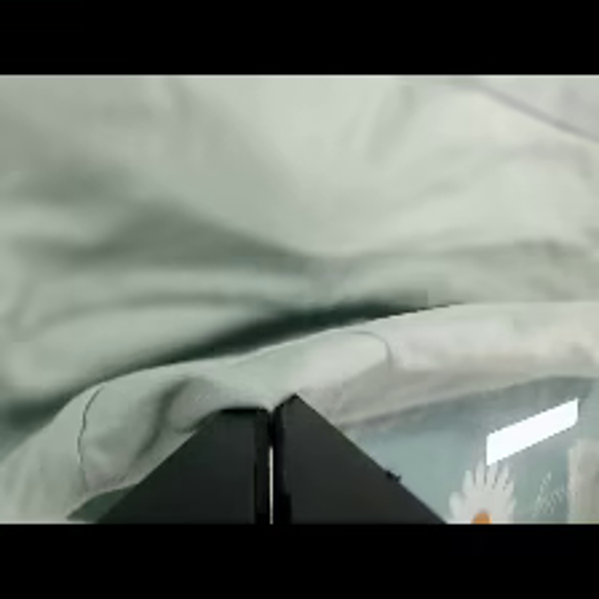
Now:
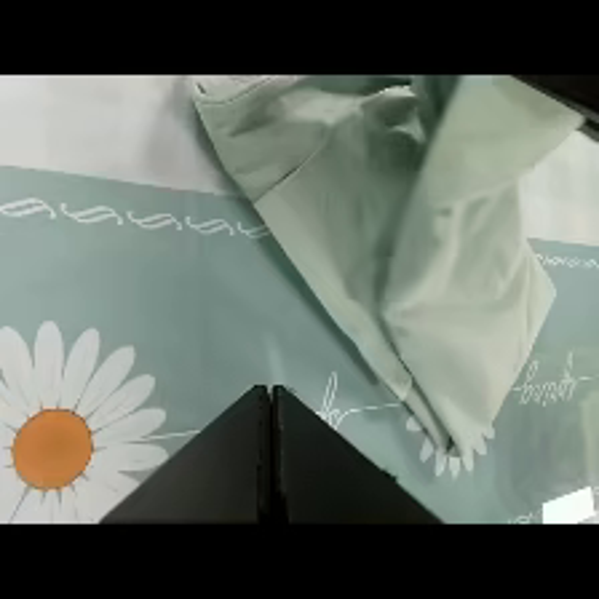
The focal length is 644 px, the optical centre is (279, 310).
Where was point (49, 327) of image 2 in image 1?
out of view
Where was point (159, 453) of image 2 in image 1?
out of view
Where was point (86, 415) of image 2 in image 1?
out of view
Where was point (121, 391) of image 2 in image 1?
out of view
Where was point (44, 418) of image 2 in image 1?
out of view
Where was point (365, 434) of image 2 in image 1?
out of view
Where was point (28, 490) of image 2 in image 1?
out of view
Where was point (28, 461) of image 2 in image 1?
out of view
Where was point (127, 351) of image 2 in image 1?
out of view
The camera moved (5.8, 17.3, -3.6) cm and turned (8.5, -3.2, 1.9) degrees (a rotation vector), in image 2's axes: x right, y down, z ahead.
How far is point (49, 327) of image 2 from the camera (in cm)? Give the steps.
Match in image 1: out of view, so can't triangulate
Depth: about 30.4 cm
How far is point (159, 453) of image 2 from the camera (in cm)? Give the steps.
Match in image 1: out of view, so can't triangulate
Depth: about 33.7 cm
